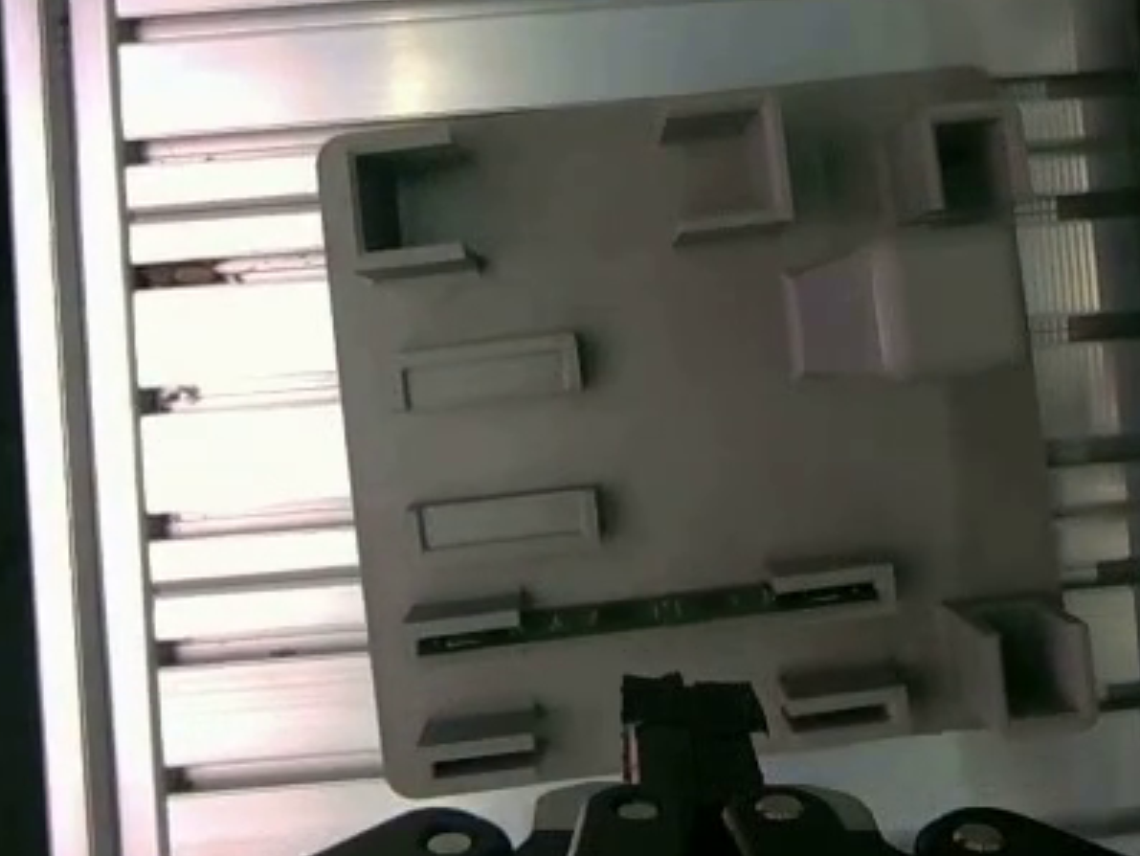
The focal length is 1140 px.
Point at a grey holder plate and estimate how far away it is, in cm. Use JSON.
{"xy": [679, 426], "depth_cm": 35.5}
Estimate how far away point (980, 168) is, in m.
0.343
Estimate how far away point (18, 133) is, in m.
0.362
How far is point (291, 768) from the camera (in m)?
0.359
